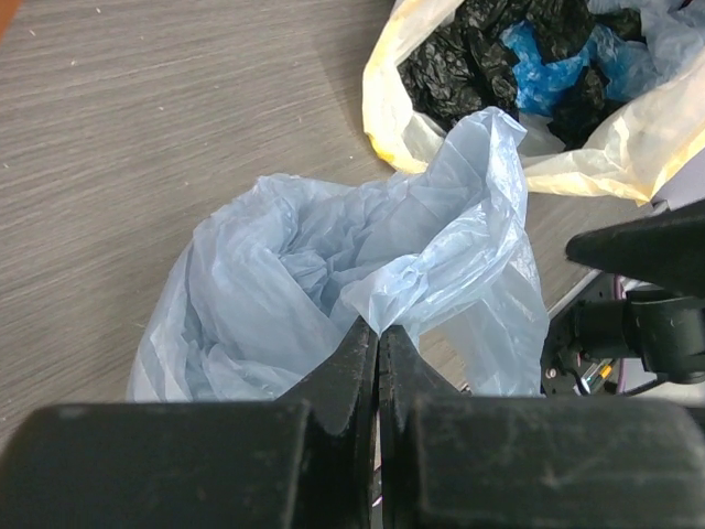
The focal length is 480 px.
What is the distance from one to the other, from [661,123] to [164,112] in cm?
41.0

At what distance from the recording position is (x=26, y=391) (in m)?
0.27

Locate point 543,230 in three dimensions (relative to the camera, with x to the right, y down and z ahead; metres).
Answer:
(0.216, -0.038, 0.523)

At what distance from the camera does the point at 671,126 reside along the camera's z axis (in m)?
0.39

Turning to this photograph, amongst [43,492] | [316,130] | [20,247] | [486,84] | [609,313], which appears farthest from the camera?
[609,313]

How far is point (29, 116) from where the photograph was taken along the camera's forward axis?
29.1 cm

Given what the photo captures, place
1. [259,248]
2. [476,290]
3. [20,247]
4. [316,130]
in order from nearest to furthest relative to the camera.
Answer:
1. [476,290]
2. [259,248]
3. [20,247]
4. [316,130]

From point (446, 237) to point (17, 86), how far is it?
28.9cm

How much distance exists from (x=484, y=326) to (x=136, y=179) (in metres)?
0.25

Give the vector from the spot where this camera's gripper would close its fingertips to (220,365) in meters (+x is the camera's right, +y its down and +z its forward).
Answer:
(-0.053, 0.016, 0.019)

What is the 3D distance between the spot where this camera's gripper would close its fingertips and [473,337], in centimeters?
4.9

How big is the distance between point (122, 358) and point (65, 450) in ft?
0.95

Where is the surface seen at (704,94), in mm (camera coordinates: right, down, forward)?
(287, -139, 366)

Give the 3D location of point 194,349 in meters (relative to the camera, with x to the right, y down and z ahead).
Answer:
(-0.058, 0.032, 0.180)

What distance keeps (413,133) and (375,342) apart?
337mm

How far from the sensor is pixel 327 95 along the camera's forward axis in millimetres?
402

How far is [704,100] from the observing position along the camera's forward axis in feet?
1.20

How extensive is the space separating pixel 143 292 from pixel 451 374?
0.880 ft

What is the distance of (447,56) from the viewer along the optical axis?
417 mm

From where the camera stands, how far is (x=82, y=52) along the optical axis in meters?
0.31

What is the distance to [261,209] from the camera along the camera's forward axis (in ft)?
0.60

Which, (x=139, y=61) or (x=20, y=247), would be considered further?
(x=139, y=61)

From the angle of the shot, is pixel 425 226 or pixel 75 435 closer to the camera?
pixel 75 435

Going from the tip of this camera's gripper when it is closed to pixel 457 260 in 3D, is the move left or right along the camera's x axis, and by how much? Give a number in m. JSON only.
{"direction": "right", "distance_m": 0.023}

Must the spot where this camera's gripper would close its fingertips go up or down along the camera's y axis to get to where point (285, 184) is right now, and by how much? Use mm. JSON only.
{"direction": "up", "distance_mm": 52}

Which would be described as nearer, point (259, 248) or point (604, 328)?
point (259, 248)

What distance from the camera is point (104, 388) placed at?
0.29m
